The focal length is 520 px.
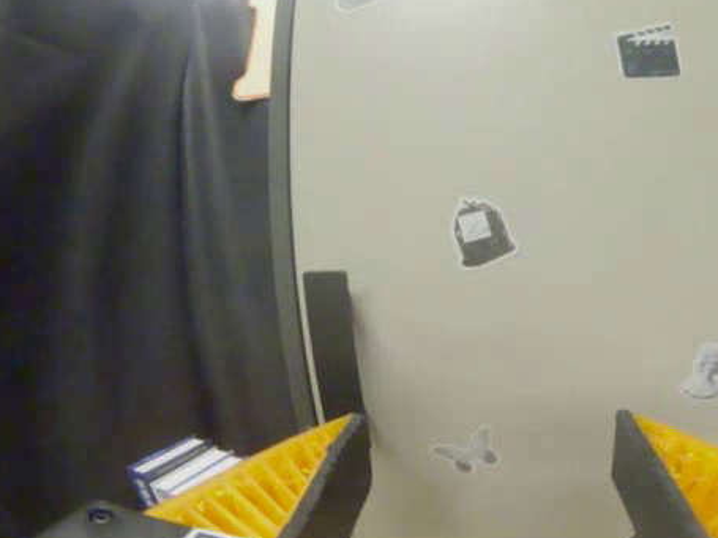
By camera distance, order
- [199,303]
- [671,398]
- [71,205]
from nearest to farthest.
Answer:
1. [671,398]
2. [71,205]
3. [199,303]

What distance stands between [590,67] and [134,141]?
2.987 feet

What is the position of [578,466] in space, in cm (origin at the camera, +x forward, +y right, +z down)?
(29.5, 13.2, 15.3)

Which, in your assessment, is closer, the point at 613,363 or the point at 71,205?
the point at 613,363

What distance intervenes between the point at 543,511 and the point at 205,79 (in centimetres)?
109.5

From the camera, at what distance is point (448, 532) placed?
12.95 inches

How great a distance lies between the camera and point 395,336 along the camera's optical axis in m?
0.324

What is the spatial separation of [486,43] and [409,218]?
0.138m

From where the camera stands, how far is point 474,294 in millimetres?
307

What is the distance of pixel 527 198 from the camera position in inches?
11.48

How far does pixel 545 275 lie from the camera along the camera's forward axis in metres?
0.292

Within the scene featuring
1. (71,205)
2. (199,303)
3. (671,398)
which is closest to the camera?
(671,398)

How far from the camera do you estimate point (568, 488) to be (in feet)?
0.978

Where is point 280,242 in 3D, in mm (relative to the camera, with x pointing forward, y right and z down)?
(345, -53, -19)

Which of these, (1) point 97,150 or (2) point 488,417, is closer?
(2) point 488,417

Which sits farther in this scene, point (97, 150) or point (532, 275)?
point (97, 150)

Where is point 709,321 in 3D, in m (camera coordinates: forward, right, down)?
(0.261, 0.208, 0.043)

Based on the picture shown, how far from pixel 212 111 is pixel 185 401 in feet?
2.261

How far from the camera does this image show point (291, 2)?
1.092 feet

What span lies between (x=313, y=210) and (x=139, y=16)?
2.989 feet

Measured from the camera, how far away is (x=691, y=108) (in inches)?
9.96

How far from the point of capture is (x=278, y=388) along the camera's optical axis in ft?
3.384

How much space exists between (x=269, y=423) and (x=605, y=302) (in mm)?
906
